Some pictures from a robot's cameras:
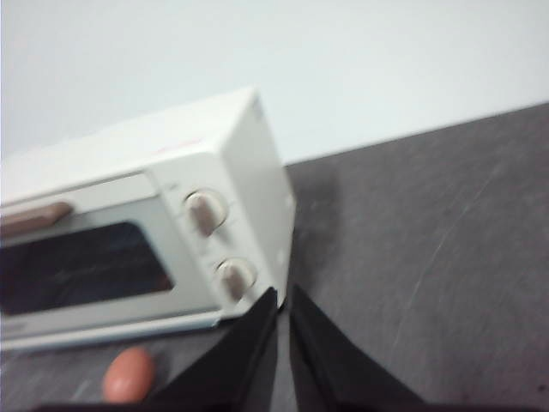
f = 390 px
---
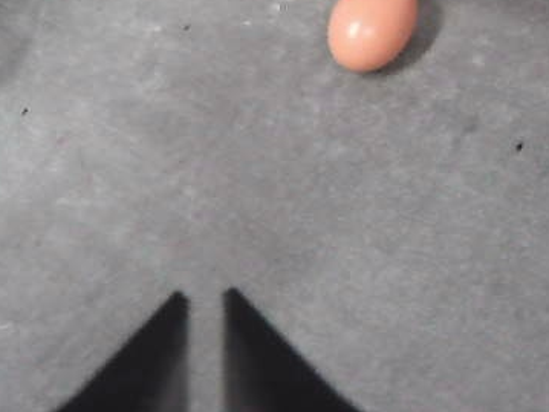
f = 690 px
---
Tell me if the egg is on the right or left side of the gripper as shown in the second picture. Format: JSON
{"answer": "right"}
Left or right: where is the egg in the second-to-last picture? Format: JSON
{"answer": "left"}
